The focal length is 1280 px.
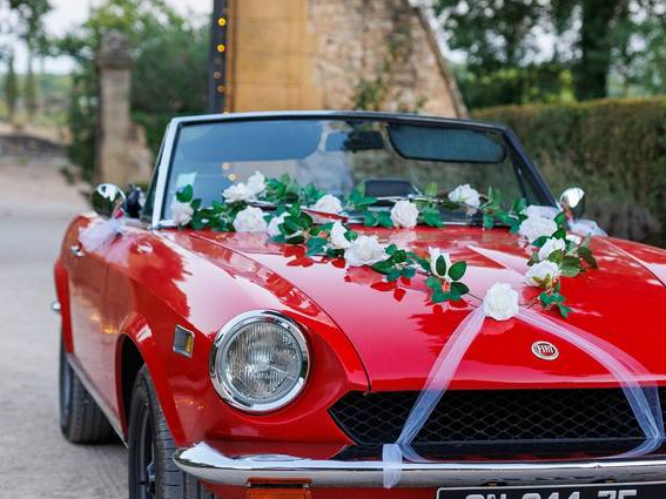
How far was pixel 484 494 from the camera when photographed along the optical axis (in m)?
3.15

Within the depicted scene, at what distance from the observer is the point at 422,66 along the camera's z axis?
47.7 feet

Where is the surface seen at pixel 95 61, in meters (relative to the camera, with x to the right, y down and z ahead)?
(-4.54, -3.60, 24.33)

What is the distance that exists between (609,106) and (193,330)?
28.8ft

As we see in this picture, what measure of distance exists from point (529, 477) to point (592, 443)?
247 mm

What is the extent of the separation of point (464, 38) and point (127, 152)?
9342 mm

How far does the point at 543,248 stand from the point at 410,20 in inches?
435

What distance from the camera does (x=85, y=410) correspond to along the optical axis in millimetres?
5751

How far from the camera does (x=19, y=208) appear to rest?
2945 centimetres

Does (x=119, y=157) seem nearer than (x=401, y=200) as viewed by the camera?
No

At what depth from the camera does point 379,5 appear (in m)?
14.5

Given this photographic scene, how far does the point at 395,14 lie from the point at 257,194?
10.3 meters

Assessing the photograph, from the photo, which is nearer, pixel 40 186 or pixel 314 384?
pixel 314 384

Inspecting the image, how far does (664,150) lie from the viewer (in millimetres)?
10449

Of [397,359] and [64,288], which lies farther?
[64,288]

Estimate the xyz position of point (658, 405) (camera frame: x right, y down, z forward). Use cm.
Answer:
(83, 40, 331)

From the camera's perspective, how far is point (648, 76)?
81.5 feet

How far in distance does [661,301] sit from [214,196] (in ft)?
5.70

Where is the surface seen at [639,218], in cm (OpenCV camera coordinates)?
(239, -24, 1006)

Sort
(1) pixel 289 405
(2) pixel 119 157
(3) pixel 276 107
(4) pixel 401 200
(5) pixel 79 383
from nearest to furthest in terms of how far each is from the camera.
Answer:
(1) pixel 289 405, (4) pixel 401 200, (5) pixel 79 383, (3) pixel 276 107, (2) pixel 119 157

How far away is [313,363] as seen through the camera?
3121 mm

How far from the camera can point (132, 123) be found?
93.2ft

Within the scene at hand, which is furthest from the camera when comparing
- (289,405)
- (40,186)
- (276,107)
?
(40,186)
